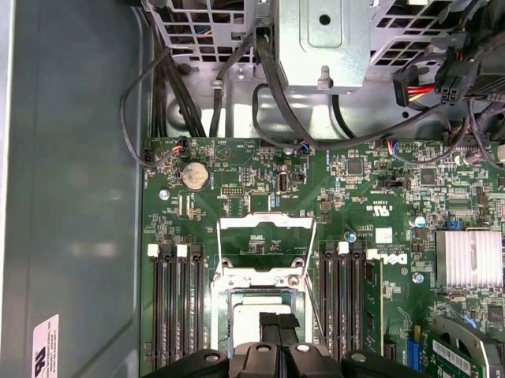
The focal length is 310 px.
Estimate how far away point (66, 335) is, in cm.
14.0
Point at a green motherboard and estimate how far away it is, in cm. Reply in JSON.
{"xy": [379, 295], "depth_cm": 20.7}
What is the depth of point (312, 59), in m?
0.16
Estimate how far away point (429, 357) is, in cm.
21.2
